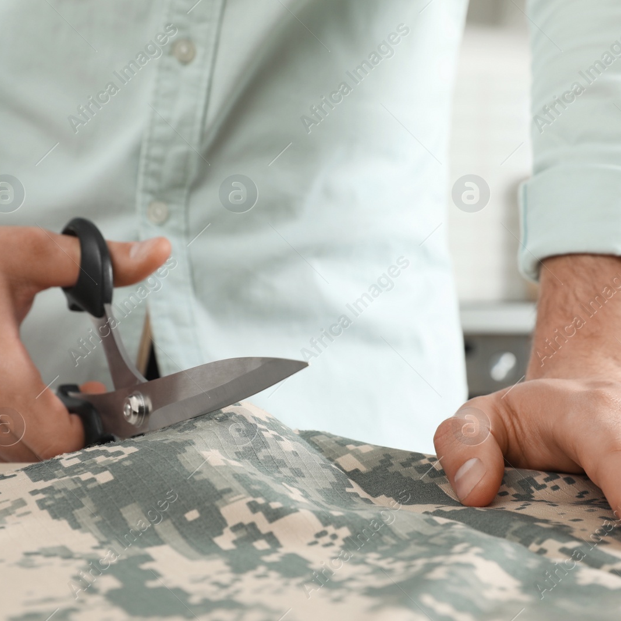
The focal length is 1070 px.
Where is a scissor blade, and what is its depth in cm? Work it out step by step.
Position in the image: (192, 391)
Edges: (101, 415), (306, 363)
Size in the image = sqrt((306 - 101)^2 + (415 - 363)^2) = 211 px
Actual size: about 11.0 cm
Distance = focal length * actual size / size in the image = 1070 * 11.0 / 211 = 55.8 cm
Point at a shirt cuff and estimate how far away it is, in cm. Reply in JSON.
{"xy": [611, 223], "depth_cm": 65.7}
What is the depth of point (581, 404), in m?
0.52
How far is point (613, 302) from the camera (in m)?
0.65
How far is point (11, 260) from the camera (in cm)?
60.6
